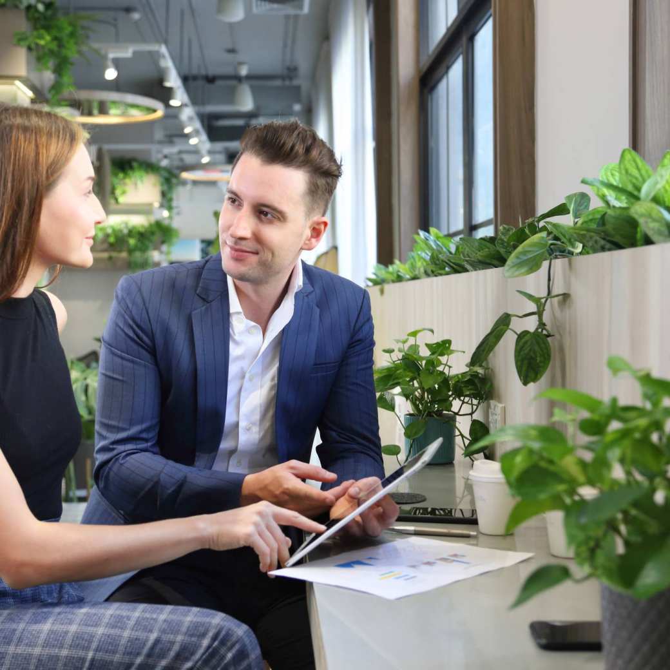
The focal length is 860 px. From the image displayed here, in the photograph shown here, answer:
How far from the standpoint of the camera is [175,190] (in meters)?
20.5

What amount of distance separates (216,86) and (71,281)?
17.3ft

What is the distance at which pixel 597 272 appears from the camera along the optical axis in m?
1.34

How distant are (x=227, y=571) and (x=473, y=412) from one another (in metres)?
0.83

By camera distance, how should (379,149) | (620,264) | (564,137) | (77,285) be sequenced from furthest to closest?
(77,285)
(379,149)
(564,137)
(620,264)

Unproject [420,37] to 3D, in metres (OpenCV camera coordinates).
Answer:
(0.48, -1.68, 4.84)

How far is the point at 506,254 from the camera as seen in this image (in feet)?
6.19

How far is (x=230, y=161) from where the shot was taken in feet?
66.1

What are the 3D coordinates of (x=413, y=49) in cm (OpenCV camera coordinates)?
(43, -157, 473)

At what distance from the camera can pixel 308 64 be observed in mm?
12438

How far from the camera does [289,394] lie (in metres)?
1.87

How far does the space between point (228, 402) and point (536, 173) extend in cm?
116

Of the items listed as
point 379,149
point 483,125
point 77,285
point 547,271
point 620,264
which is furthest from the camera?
point 77,285

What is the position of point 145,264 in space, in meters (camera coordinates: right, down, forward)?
(-2.39, -0.89, 10.78)

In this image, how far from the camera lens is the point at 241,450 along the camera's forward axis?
1889 millimetres

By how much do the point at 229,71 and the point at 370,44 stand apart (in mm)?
7632

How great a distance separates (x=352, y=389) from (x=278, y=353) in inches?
7.4

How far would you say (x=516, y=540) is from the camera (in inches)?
56.4

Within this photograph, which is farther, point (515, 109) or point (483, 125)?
point (483, 125)

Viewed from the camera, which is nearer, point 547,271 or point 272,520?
point 272,520

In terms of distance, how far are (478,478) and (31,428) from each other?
0.76 m

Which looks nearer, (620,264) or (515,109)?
(620,264)

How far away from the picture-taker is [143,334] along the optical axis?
1818mm
